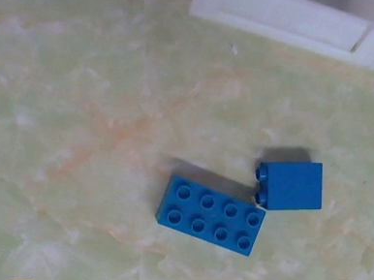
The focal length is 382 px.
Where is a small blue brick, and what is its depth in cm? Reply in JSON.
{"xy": [290, 185], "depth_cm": 25.2}
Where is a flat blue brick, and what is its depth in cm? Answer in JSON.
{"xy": [211, 214], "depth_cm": 24.1}
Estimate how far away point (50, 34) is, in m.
0.242
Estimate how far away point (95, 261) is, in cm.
25.2
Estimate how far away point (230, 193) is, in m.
0.263
